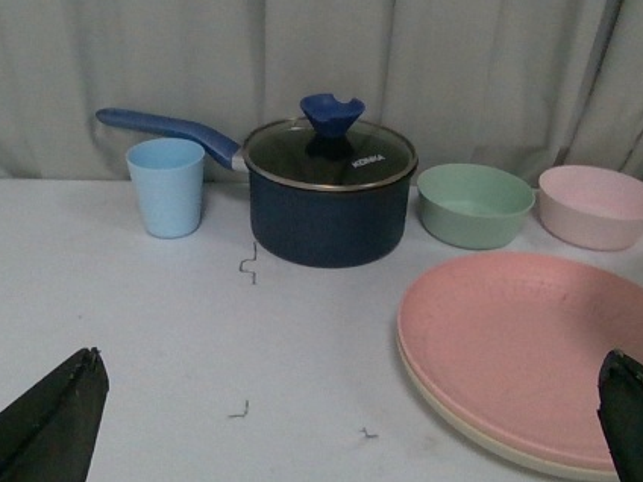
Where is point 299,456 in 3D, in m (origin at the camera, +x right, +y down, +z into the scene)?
(-0.015, 0.140, 0.395)

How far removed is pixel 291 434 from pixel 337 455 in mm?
34

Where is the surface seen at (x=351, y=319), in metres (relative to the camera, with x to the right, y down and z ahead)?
(0.024, 0.065, 0.514)

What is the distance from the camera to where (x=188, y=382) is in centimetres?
44.3

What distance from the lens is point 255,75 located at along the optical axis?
629mm

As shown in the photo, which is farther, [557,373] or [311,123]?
[311,123]

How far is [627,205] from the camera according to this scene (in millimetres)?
676

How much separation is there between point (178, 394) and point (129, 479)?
7.3cm

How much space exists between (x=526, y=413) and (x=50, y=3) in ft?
1.792

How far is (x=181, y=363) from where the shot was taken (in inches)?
18.07

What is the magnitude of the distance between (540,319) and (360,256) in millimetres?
165

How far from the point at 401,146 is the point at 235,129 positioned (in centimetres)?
18.6

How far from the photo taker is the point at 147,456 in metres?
0.387

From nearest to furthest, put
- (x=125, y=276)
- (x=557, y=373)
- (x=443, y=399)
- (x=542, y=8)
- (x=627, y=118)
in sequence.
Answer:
1. (x=443, y=399)
2. (x=557, y=373)
3. (x=125, y=276)
4. (x=542, y=8)
5. (x=627, y=118)

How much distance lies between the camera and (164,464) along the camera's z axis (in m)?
0.383

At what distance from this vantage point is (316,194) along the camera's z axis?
1.730 feet

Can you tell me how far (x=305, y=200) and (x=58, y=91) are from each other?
304mm

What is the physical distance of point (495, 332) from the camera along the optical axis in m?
0.495

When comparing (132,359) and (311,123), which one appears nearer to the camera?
(132,359)

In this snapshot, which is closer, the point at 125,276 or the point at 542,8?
the point at 125,276

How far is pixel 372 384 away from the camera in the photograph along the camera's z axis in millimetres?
451

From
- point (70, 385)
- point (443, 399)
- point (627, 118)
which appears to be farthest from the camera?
point (627, 118)

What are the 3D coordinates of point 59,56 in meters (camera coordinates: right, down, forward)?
(-0.266, -0.187, 0.594)
